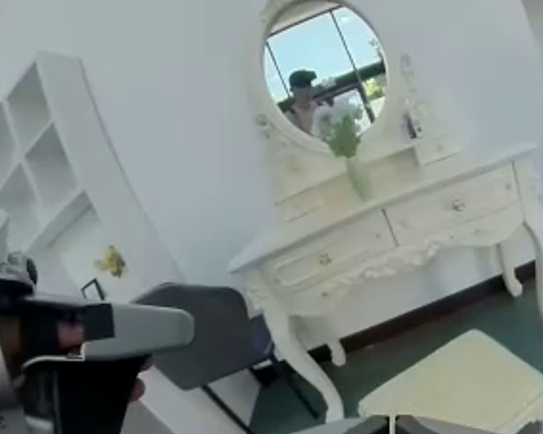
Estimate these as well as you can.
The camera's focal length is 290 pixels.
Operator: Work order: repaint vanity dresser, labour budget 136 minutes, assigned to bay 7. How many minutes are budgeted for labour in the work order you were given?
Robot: 136 minutes
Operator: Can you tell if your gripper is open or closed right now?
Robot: Not clearly from this view
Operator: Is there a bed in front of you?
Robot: No, there is no bed in view.
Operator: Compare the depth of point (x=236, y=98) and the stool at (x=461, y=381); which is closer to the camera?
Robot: The stool at (x=461, y=381).
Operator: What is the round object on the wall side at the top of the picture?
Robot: It is an oval mirror in a white ornate frame.
